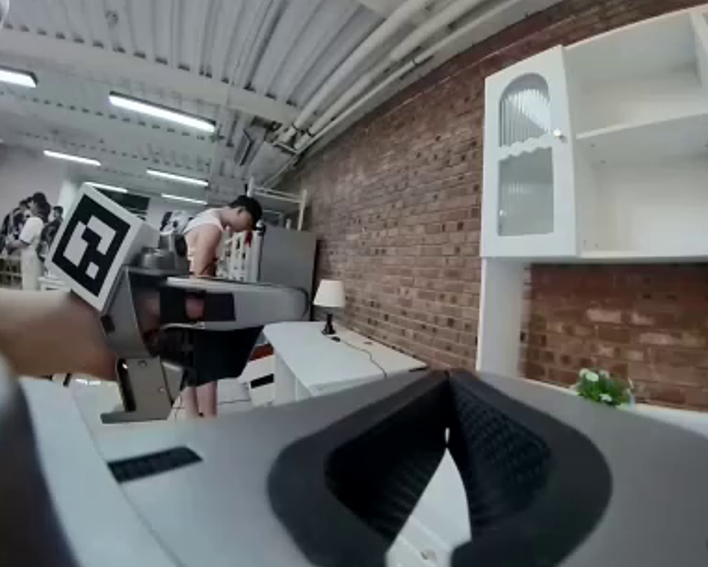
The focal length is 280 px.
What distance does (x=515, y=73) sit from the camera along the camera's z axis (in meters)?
0.62

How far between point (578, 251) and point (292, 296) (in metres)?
0.64

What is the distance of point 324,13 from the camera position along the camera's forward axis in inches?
59.25

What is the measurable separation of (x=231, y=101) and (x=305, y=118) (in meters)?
1.06

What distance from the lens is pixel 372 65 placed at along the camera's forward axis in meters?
1.81

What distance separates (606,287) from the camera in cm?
65.4

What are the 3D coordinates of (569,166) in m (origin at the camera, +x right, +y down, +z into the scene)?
(0.515, -0.280, 0.506)

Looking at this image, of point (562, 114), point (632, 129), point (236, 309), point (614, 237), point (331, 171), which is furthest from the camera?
point (331, 171)

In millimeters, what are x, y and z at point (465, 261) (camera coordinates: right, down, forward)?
(499, -93, 1205)

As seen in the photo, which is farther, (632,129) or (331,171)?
(331,171)

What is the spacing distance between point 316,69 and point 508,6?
1870mm

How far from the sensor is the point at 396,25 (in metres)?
1.12

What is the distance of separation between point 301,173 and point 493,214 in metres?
3.41

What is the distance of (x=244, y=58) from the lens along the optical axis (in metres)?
2.14

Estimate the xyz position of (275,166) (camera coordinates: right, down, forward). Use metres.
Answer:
(-1.254, -1.713, 4.165)

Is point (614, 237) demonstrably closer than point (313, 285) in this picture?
Yes

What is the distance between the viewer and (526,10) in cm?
79.5

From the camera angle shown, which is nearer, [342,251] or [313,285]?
[342,251]

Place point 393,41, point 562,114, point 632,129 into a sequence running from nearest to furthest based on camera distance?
point 632,129 → point 562,114 → point 393,41

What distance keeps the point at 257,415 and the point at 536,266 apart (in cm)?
106.2

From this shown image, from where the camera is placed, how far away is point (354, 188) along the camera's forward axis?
2256 mm

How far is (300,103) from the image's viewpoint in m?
2.85

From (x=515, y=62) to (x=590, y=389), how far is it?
1418 mm
